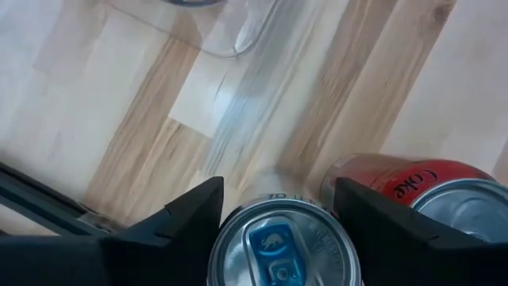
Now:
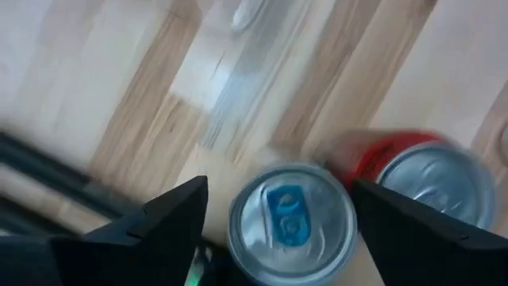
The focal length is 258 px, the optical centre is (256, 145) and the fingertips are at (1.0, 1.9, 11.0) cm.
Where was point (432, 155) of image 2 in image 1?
[467, 192]
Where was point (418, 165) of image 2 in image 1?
[452, 203]
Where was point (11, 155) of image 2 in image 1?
out of view
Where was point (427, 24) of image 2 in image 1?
[439, 40]
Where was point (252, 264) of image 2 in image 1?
out of view
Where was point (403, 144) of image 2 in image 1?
[433, 177]
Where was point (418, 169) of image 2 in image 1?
[452, 208]
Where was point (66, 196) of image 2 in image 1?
[57, 230]
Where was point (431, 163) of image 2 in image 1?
[467, 200]
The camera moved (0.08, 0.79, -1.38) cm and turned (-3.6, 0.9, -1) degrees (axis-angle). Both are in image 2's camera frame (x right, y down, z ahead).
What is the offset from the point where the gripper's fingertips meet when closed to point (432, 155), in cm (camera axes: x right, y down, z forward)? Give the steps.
Match in image 1: (467, 192)
Lens distortion: small
Corrected for the turn = (467, 192) rotated by (3.6, -0.9, 1) degrees = (458, 178)
Parallax in x = 458 − 432 = 26 px
Pixels from centre = 458 − 256 = 202 px
Depth = (focal length × move right − pixels from centre × move ahead) ÷ parallax = (258 × 0.08 − 202 × (-1.38)) ÷ 26 = (20.64 − (-278.76)) ÷ 26 = 299.4 ÷ 26 = 11.5 cm
Right of the camera = (x − centre x) × depth ÷ focal length = (432 − 256) × 11.5 ÷ 258 = 7.8 cm
Down from the camera = (y − centre y) × depth ÷ focal length = (155 − 145) × 11.5 ÷ 258 = 0.4 cm
Offset = (right, down, depth) − fingertips = (7.8, 0.4, 11.5) − (1.0, 1.9, 11.0) = (6.8, -1.5, 0.5) cm
Between the fingers? no
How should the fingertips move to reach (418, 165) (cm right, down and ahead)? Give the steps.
Match in image 1: (452, 203)
Lens distortion: small
Corrected for the turn = (452, 203) rotated by (3.6, -0.9, 1) degrees = (442, 189)
Parallax in x = 442 − 418 = 24 px
Pixels from centre = 442 − 256 = 186 px
Depth = (focal length × move right − pixels from centre × move ahead) ÷ parallax = (258 × 0.08 − 186 × (-1.38)) ÷ 24 = (20.64 − (-256.68)) ÷ 24 = 277.32 ÷ 24 = 11.6 cm
Right of the camera = (x − centre x) × depth ÷ focal length = (418 − 256) × 11.6 ÷ 258 = 7.3 cm
Down from the camera = (y − centre y) × depth ÷ focal length = (165 − 145) × 11.6 ÷ 258 = 0.9 cm
Offset = (right, down, depth) − fingertips = (7.3, 0.9, 11.6) − (1.0, 1.9, 11.0) = (6.3, -1.0, 0.6) cm
Between the fingers? no
